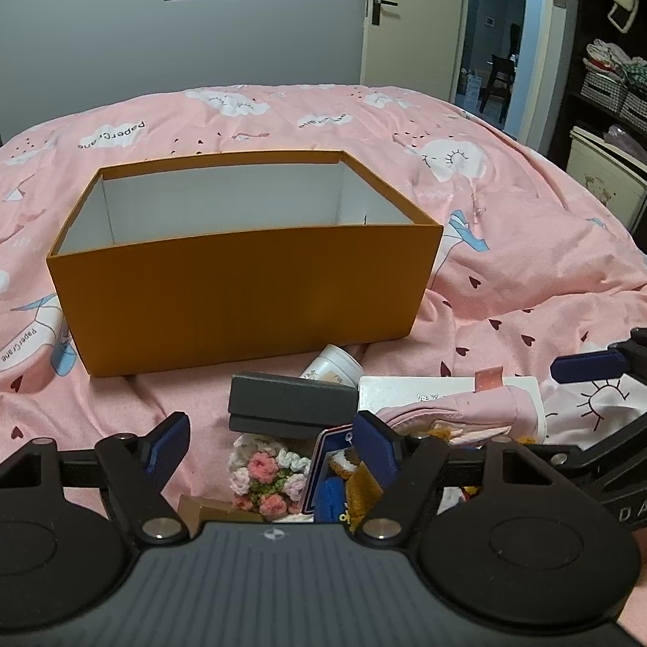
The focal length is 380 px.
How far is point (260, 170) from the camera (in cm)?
40.9
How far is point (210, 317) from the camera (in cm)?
27.6
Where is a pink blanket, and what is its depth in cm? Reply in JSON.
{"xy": [522, 234], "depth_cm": 35.7}
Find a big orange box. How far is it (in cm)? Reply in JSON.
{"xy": [244, 292], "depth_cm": 26.9}
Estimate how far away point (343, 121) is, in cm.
82.3
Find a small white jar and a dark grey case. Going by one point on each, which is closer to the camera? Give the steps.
Small white jar: pixel (334, 365), depth ≈ 29.2 cm
Dark grey case: pixel (292, 404), depth ≈ 21.0 cm
Comparison: 21.0 < 29.2
Closer: dark grey case
